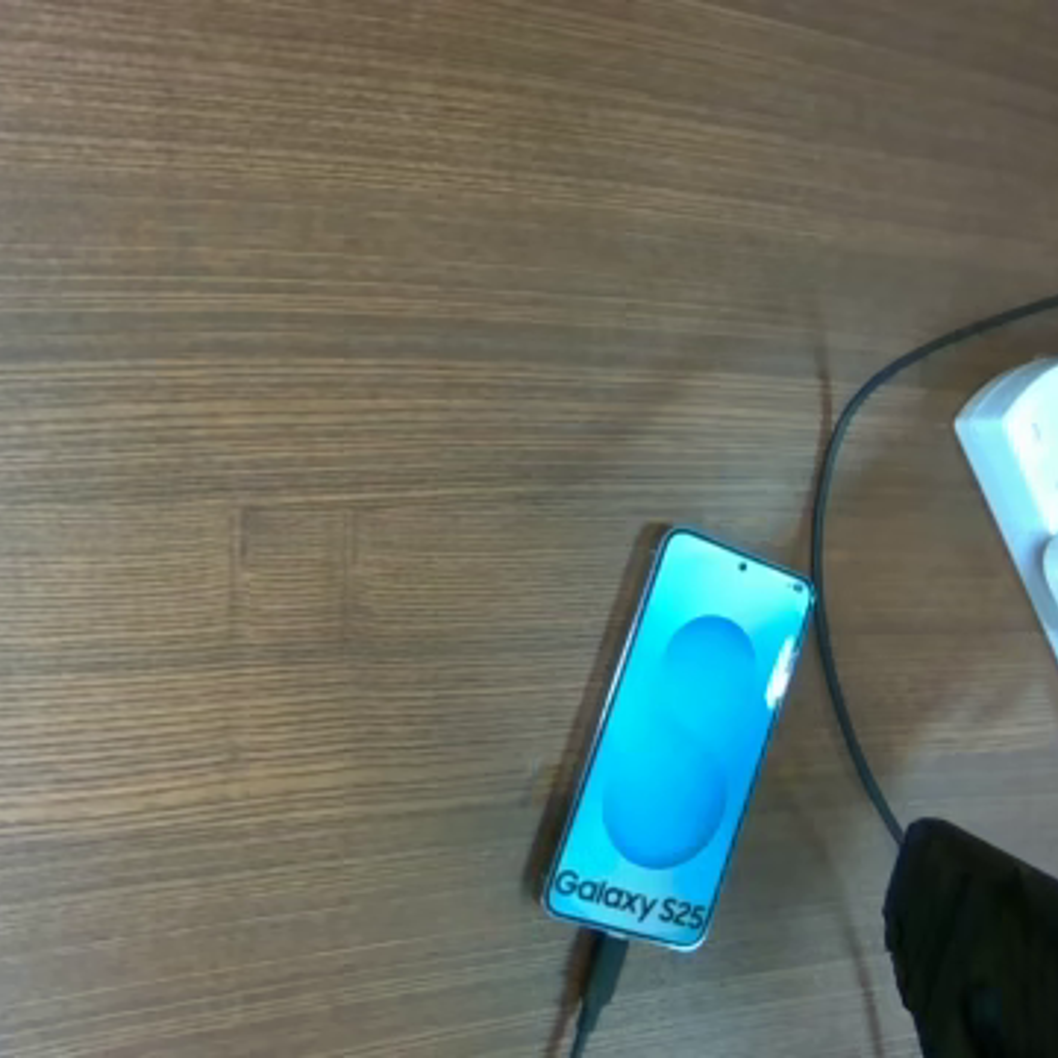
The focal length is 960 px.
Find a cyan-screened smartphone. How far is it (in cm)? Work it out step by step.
Pixel: (715, 636)
Edges: (617, 933), (742, 553)
Span in the image = sqrt((742 - 617)**2 + (933 - 553)**2) = 400 px
Real span ~ 14.5 cm
Depth = focal length * real span / span in the image = 960 * 14.5 / 400 = 34.8 cm
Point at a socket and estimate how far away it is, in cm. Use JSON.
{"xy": [1041, 430], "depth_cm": 37.5}
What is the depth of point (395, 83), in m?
0.315
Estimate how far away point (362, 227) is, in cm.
31.4
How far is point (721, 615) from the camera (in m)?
0.351
